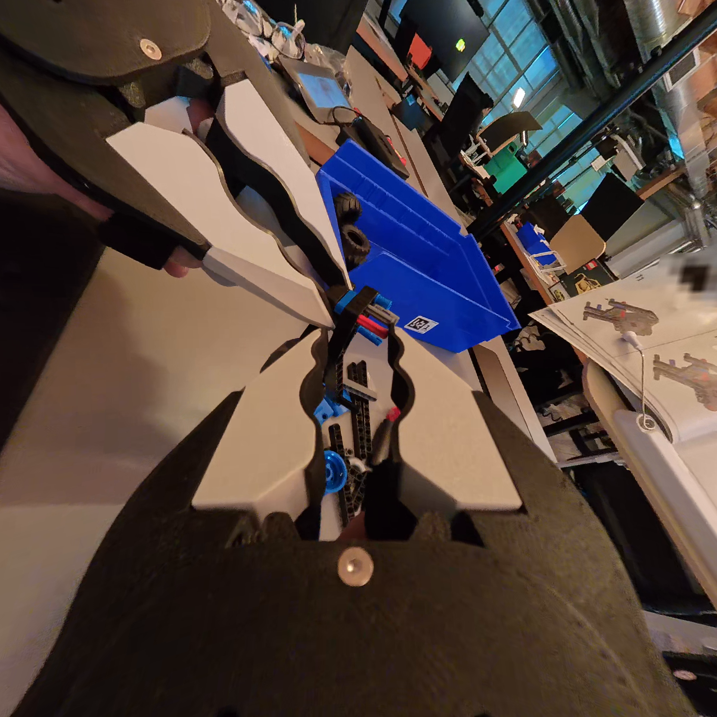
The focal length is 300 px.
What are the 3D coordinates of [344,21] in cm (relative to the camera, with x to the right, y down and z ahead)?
(-3.3, -79.4, 70.9)

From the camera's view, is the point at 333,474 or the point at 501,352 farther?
the point at 501,352

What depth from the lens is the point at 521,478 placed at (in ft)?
0.222

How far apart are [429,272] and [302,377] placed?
544mm

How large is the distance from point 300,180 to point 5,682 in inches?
9.25

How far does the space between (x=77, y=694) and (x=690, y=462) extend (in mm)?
368

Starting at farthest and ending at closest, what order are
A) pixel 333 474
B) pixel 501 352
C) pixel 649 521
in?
pixel 649 521, pixel 501 352, pixel 333 474

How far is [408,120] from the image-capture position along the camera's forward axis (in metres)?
1.115

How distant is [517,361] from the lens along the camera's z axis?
2149 millimetres

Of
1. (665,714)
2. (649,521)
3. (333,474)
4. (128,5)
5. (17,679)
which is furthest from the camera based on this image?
(649,521)

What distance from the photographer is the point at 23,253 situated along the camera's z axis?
17.5 centimetres

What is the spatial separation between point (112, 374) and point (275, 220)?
0.142 meters

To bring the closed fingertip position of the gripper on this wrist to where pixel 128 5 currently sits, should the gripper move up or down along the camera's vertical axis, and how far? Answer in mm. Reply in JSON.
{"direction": "up", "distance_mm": 98}

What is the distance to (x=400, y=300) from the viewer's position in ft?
1.148

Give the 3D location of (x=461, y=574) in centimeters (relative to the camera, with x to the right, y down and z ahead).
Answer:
(1.7, 3.5, 4.8)

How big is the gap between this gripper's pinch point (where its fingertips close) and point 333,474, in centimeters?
13.9

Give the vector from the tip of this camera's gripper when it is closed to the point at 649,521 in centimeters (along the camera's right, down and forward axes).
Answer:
(98.2, 56.6, 86.4)

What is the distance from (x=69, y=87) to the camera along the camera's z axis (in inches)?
3.50

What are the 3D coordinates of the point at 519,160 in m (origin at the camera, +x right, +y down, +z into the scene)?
(1.411, -1.735, 2.635)

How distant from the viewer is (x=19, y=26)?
0.262 ft

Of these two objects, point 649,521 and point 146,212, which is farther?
point 649,521

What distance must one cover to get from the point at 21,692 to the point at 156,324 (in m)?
0.188

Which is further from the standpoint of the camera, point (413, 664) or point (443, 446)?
point (443, 446)

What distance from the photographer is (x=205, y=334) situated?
9.50 inches

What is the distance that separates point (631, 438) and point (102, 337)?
411 millimetres

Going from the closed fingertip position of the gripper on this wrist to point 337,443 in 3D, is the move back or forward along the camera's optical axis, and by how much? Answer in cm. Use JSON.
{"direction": "forward", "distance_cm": 9.7}

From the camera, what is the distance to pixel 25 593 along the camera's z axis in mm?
130
